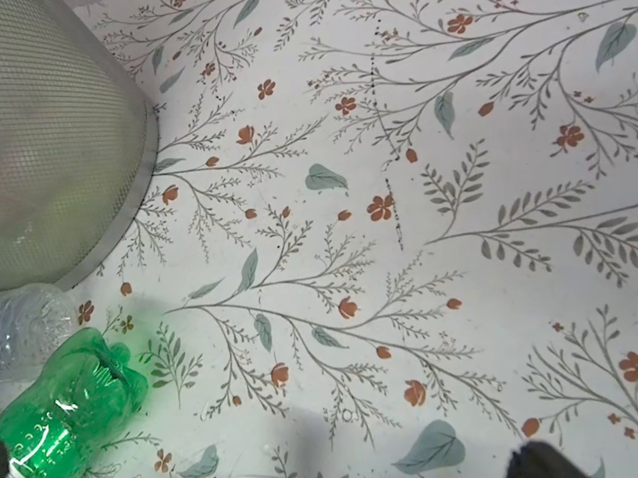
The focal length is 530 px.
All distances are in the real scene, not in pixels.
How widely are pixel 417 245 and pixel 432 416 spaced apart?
0.086 m

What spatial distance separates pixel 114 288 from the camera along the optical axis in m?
0.394

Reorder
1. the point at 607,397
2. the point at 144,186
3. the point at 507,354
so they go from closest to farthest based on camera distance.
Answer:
the point at 607,397, the point at 507,354, the point at 144,186

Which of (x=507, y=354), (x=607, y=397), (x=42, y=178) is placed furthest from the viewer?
(x=42, y=178)

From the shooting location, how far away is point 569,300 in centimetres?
27.5

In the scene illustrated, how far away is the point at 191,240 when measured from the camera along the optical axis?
38.0 centimetres

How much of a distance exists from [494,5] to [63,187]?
1.041 feet

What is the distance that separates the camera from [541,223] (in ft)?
0.958

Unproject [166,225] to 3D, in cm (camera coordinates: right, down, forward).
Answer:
(-12.0, -1.1, 39.6)

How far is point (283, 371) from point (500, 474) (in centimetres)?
12.0

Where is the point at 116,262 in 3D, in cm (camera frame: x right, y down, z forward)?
(-16.2, 1.6, 40.3)

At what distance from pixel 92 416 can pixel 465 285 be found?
0.226 m

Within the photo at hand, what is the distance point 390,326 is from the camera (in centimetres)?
30.3

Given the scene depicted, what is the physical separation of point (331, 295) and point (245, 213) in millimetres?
89

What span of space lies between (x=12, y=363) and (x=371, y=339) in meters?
0.239

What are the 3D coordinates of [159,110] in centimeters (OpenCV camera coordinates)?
(-14.5, -10.9, 44.9)

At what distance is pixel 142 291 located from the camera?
38.2 centimetres

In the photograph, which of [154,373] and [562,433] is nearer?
[562,433]

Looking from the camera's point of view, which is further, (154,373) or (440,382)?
(154,373)

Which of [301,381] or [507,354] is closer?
[507,354]

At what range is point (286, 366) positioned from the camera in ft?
1.042

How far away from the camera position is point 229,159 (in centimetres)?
39.5

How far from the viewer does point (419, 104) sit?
13.65 inches
